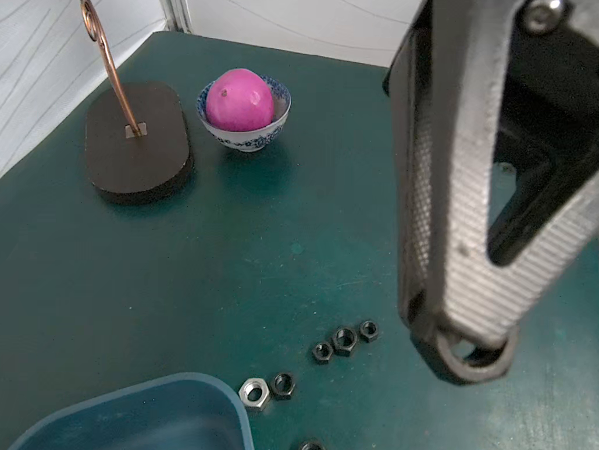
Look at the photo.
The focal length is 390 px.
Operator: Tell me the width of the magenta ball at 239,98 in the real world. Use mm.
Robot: 75 mm
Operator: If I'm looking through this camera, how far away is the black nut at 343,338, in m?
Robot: 0.371 m
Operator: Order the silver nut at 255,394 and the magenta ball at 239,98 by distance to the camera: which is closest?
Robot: the silver nut
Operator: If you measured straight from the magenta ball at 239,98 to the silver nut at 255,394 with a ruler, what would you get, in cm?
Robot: 30.6 cm
